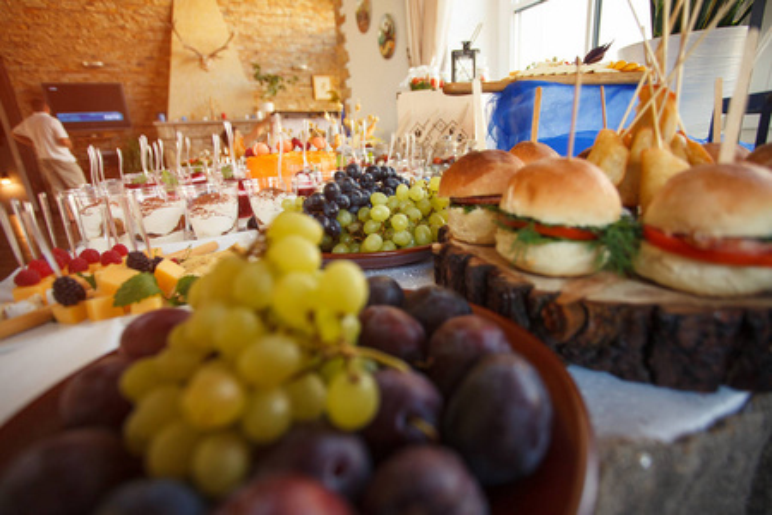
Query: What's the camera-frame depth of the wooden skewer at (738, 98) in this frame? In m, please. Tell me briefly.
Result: Close to 0.278 m.
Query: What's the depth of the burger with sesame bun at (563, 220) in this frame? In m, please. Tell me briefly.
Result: Close to 0.282 m.
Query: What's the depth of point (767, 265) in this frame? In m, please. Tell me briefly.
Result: Close to 0.232 m.
